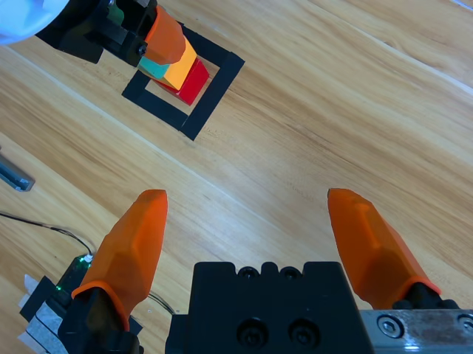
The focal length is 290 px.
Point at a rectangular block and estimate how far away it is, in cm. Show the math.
Position in the image: (176, 74)
Endpoints: (168, 86), (193, 49)
Apparent span = sqrt((193 - 168)**2 + (86 - 49)**2) = 45 px
Real span ~ 4.2 cm
Distance from the camera = focal length * real span / apparent span = 290 * 4.2 / 45 = 27.1 cm
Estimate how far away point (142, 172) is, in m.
0.32
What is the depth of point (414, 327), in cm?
7.3
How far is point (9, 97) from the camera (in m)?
0.35
